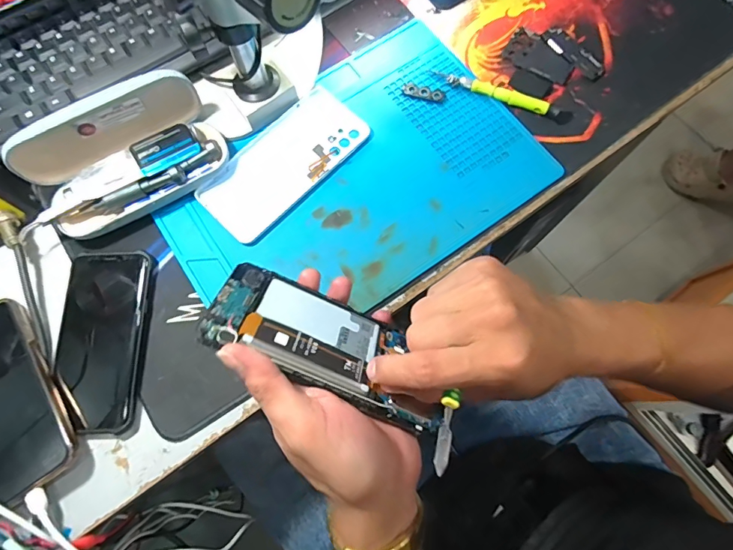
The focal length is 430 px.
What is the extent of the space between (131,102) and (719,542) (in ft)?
1.825

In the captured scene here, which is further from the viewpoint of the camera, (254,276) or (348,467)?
(254,276)

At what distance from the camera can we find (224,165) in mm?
396

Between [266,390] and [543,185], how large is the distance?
0.317 meters

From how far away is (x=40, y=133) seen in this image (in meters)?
0.342

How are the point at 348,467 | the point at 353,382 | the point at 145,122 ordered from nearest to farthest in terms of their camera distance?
the point at 348,467, the point at 353,382, the point at 145,122

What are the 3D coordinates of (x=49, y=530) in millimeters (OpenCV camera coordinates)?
(-224, 180, 300)

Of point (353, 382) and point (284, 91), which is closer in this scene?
point (353, 382)

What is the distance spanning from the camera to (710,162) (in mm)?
1067

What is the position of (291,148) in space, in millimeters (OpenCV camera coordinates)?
(-72, -120, 406)

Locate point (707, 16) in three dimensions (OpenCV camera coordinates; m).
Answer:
(0.355, -0.270, 0.443)

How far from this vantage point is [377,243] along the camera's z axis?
1.249 ft

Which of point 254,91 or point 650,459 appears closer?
point 254,91

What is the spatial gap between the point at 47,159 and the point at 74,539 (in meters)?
0.302

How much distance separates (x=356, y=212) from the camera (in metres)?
0.390

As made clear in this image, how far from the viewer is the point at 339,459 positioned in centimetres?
21.4

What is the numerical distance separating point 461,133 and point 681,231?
102.1 cm

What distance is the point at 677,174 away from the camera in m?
1.121

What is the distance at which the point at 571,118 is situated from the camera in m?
0.416

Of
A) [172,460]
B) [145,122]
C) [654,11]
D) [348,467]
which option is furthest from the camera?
[654,11]

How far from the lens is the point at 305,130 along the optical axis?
0.412 meters

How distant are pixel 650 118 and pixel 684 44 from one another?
94 millimetres

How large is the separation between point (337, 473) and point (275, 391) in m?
0.052
